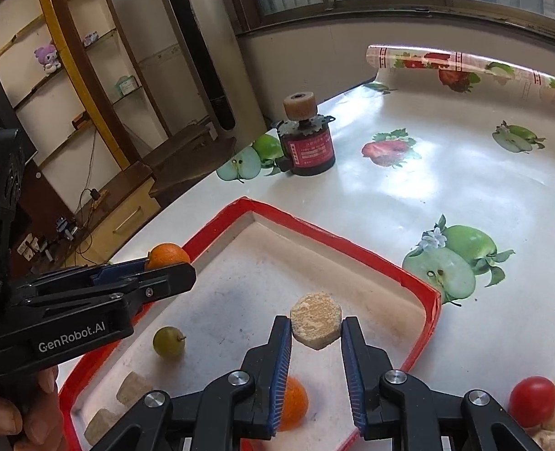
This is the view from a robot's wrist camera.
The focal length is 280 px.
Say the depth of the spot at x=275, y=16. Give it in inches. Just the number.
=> 59.5
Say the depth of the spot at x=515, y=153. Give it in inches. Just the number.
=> 9.8
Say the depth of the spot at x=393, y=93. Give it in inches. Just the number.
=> 16.8
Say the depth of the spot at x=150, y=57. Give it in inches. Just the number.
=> 63.6
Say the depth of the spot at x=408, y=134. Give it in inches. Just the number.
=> 12.9
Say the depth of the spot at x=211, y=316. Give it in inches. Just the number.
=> 8.7
